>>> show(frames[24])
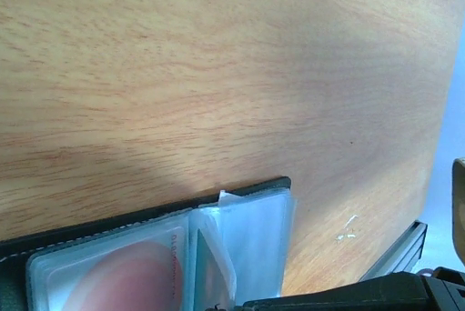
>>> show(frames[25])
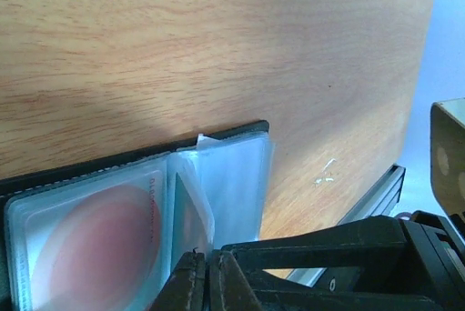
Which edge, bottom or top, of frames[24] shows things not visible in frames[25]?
top
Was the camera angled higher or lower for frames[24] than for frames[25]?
higher
